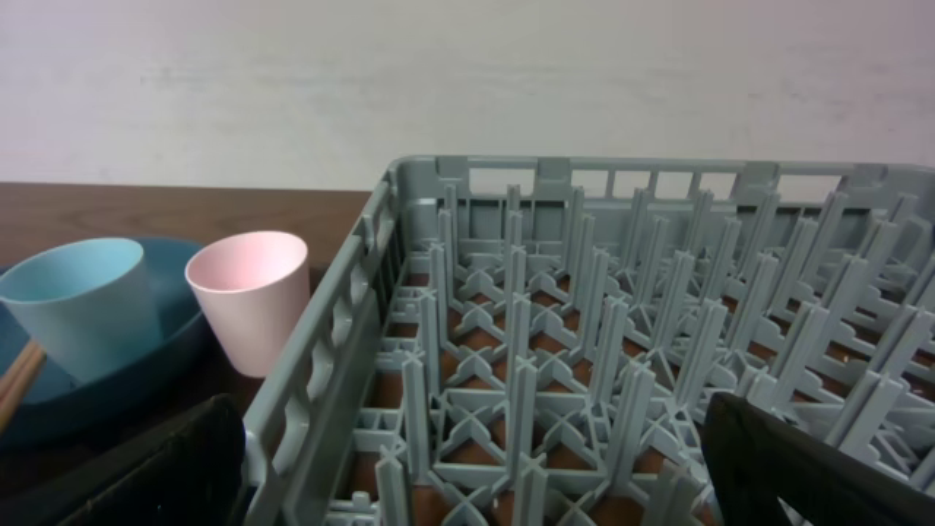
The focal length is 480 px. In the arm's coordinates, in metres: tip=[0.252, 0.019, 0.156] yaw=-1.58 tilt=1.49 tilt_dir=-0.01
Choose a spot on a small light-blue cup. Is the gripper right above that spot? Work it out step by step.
Small light-blue cup: at (76, 297)
Spot straight below the gripper: below the image
Error right in the image ~ -0.222 m
Error up in the image ~ 0.157 m
Image right, in the arm's axes = (cos(yaw), sin(yaw)) = (cos(-1.58), sin(-1.58)) = (-0.009, -1.000)
Image up, in the arm's axes = (-sin(yaw), cos(yaw)) = (1.000, -0.009)
Move = error right * image right + error up * image up = -0.222 * (-0.009, -1.000) + 0.157 * (1.000, -0.009) = (0.159, 0.221) m
Target = tip + move = (0.252, 0.019) + (0.159, 0.221) = (0.411, 0.240) m
Length of the move = sqrt(0.159**2 + 0.221**2) = 0.272 m
Lined up (within 0.02 m)? 0.272 >= 0.02, so no
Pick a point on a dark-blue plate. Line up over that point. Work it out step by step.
Dark-blue plate: at (63, 406)
Spot straight below the gripper: below the image
Error right in the image ~ -0.227 m
Error up in the image ~ 0.123 m
Image right, in the arm's axes = (cos(yaw), sin(yaw)) = (cos(-1.58), sin(-1.58)) = (-0.009, -1.000)
Image up, in the arm's axes = (-sin(yaw), cos(yaw)) = (1.000, -0.009)
Move = error right * image right + error up * image up = -0.227 * (-0.009, -1.000) + 0.123 * (1.000, -0.009) = (0.125, 0.226) m
Target = tip + move = (0.252, 0.019) + (0.125, 0.226) = (0.377, 0.245) m
Length of the move = sqrt(0.125**2 + 0.226**2) = 0.258 m
Lined up before the move (within 0.02 m)? 0.258 >= 0.02, so no
